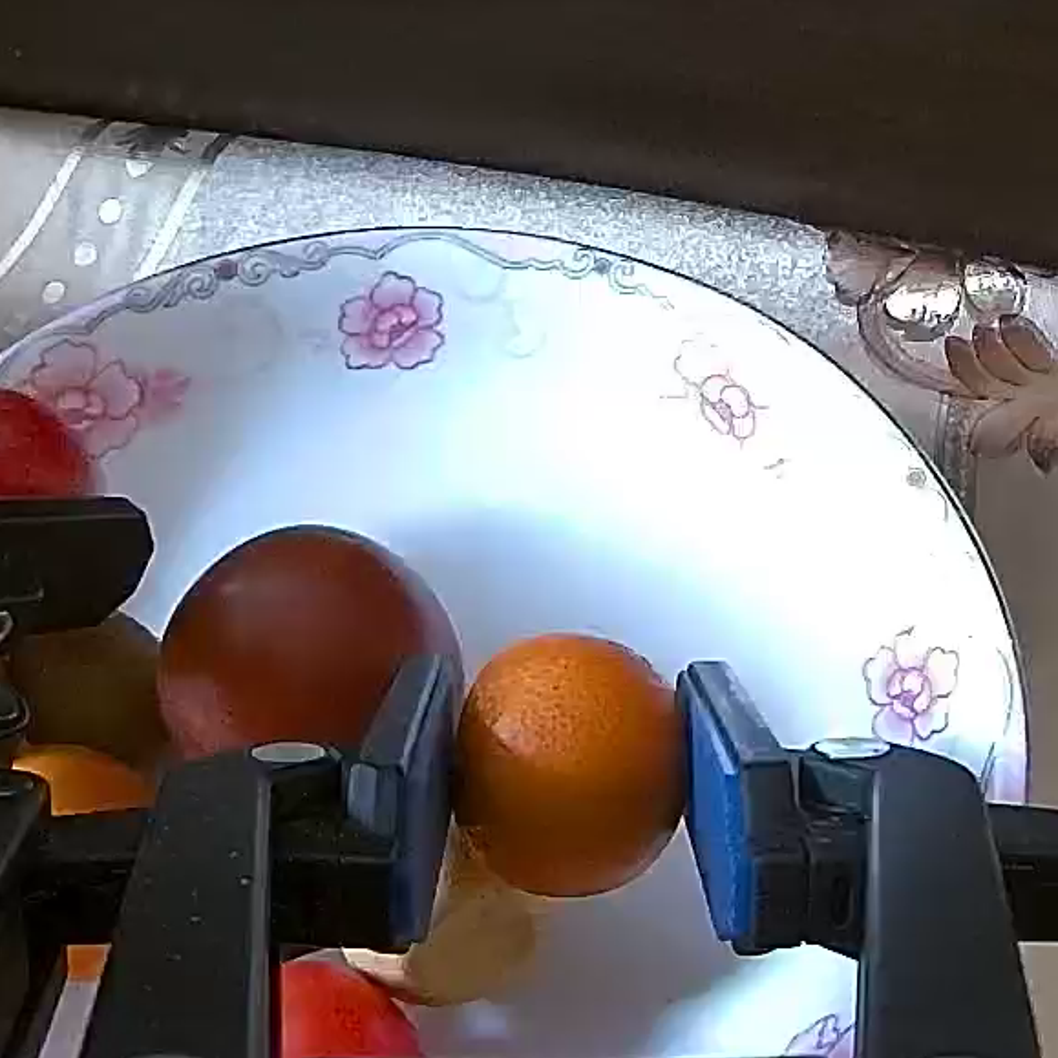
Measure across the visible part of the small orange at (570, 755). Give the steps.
True size ≈ 2.6 cm
Endpoints: (570, 634), (570, 894)
Size in pixels = 894 - 634 = 260 px
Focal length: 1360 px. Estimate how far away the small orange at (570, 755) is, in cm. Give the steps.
Depth = focal length · true size / size in pixels = 1360 · 2.6 / 260 = 13.6 cm
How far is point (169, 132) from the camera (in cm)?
29.1
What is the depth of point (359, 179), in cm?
27.9
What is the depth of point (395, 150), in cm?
28.3
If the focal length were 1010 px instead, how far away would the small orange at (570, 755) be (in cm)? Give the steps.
Depth = focal length · true size / size in pixels = 1010 · 2.6 / 260 = 10.1 cm
